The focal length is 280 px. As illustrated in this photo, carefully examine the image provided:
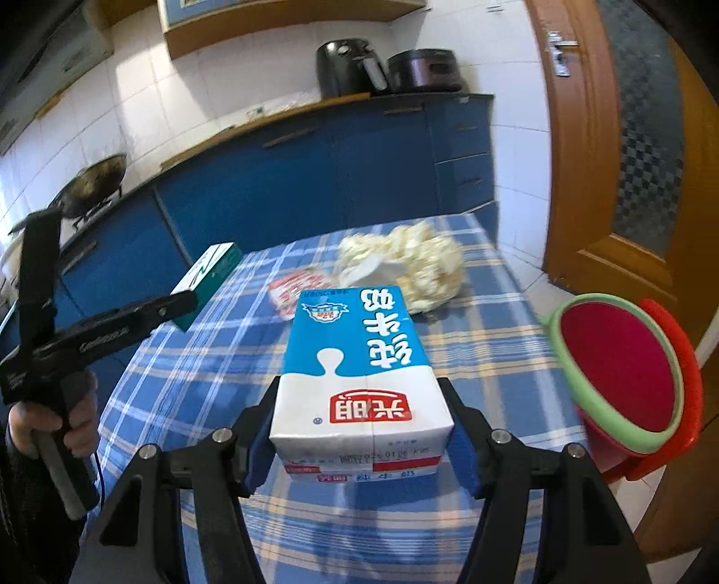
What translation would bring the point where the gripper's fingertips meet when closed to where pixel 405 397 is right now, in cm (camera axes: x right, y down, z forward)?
(1.5, -0.6, -3.6)

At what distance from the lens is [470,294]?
0.270 metres

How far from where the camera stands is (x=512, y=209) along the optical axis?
1072 millimetres

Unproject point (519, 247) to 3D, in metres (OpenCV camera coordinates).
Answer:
(0.776, -0.311, 1.154)

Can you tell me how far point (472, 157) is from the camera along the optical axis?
36.66 inches

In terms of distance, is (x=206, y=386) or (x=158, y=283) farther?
(x=158, y=283)

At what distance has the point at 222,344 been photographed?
0.301m

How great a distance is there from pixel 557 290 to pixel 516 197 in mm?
448

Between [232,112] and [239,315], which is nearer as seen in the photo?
[239,315]

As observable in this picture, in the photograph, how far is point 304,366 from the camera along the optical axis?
10.7cm

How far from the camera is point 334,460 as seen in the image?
8.7cm

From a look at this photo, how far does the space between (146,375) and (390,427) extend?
0.372 meters

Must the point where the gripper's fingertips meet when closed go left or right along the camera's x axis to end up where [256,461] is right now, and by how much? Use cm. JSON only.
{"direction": "left", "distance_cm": 3.2}

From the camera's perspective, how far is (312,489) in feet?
0.527

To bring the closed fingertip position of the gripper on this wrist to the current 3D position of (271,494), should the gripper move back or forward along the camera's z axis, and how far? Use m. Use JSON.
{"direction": "forward", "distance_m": 0.031}

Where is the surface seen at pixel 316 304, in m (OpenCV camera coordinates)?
(-0.023, -0.004, 0.145)

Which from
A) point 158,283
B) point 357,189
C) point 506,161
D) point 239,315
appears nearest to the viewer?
point 239,315

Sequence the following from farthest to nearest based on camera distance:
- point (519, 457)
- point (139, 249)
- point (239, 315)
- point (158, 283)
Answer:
point (158, 283) → point (139, 249) → point (239, 315) → point (519, 457)

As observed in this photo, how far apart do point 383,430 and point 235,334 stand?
0.279 metres

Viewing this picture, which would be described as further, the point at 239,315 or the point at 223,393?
the point at 239,315

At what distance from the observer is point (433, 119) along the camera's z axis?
764 mm

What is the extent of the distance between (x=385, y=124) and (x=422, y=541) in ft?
3.002

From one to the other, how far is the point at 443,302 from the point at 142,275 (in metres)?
0.710

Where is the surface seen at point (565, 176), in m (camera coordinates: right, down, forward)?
(0.728, -0.477, 0.685)

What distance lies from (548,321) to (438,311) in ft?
0.516

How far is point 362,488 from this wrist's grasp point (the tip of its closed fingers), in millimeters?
85

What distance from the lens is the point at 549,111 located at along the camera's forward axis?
60.6 cm
